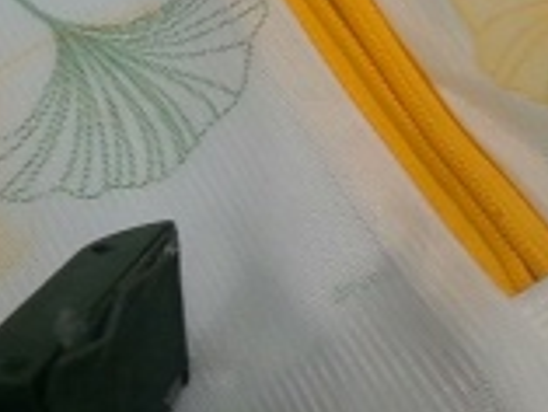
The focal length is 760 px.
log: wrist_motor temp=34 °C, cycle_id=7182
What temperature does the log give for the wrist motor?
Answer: 34 °C
Checking: how far is point (343, 1) from my camera right now? Use cm. Answer in a sentence.
Answer: In this image, the depth of point (343, 1) is roughly 12.6 cm.
Distance, point (343, 1) to the orange teeth located at (375, 54)? Use cm. Answer in a sentence.
Answer: A string stretched from point (343, 1) to the orange teeth located at (375, 54) would measure 1.2 cm.
Checking: how far is point (155, 50) from my camera right now? Use cm. Answer in a sentence.
Answer: The scene depth at point (155, 50) is 12.9 cm.
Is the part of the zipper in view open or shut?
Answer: Shut
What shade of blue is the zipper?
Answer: It's not blue, it's yellow-orange.
How far away from the viewer does the orange teeth located at (375, 54) sit? Use cm. Answer in a sentence.
Answer: In camera coordinates, the orange teeth located at (375, 54) has a depth of 12.0 cm.
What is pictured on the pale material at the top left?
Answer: A green fan-shaped leaf
